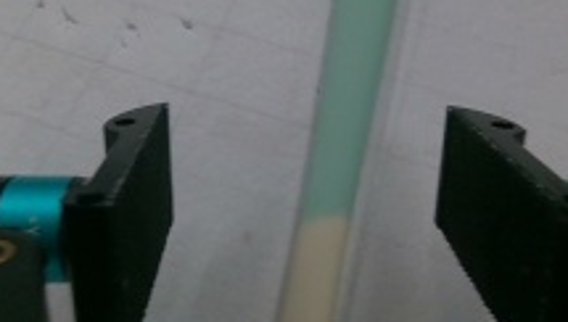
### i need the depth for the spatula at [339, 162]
0.127 meters

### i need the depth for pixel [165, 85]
0.134 meters

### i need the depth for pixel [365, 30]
0.144 meters

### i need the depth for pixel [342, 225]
0.121 meters

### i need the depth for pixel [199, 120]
0.131 meters

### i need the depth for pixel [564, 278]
0.072 meters

